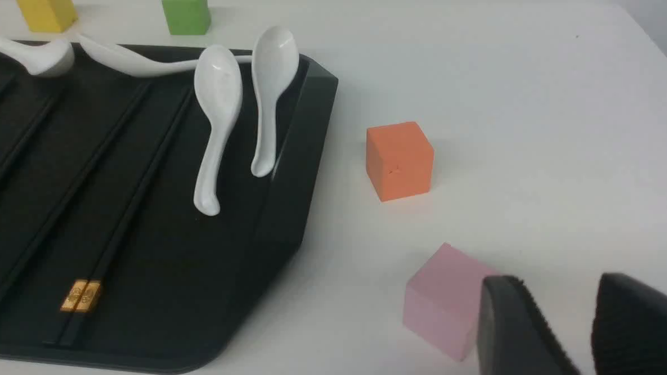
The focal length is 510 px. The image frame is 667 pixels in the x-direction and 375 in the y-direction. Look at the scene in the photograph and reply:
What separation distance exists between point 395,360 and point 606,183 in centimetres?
19.0

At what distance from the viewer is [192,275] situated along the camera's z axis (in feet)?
0.927

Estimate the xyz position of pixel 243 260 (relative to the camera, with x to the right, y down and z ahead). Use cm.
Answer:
(-5.1, 4.1, 28.8)

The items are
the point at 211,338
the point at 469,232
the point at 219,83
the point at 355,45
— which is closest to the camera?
the point at 211,338

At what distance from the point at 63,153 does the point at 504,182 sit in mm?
308

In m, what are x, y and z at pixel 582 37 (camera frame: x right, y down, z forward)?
(0.236, -0.143, 0.478)

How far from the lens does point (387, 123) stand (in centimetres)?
40.1

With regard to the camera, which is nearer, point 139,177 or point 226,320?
point 226,320

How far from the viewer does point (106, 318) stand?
264 mm

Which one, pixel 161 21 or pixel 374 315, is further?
pixel 161 21

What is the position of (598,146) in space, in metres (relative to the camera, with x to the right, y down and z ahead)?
(0.188, -0.030, 0.357)

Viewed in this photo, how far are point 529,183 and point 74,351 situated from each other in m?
0.279

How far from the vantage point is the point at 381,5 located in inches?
22.47

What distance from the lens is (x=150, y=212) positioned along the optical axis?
32.2 centimetres

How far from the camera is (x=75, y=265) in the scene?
0.954 ft

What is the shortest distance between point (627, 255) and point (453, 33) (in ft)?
0.971

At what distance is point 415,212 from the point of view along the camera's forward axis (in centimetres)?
32.4

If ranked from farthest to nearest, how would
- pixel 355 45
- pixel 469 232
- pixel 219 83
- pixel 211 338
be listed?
pixel 355 45 > pixel 219 83 > pixel 469 232 > pixel 211 338

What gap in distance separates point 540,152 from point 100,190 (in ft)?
0.982

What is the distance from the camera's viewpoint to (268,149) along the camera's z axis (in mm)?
345

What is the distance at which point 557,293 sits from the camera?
0.882ft

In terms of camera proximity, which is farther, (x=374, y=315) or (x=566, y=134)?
(x=566, y=134)

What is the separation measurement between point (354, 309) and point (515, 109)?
0.731 feet
